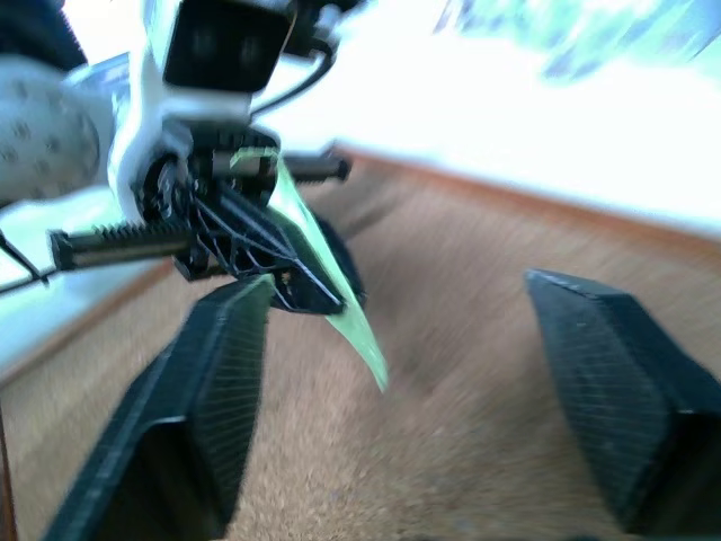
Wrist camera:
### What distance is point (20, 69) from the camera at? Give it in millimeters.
roughly 189 millimeters

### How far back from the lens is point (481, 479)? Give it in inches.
roughly 5.8 inches

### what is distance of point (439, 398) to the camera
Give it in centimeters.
roughly 17.5 centimeters

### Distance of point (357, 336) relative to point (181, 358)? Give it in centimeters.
roughly 6.9 centimeters

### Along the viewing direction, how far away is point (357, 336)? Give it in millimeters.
roughly 131 millimeters

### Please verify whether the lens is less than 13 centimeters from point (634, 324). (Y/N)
Y

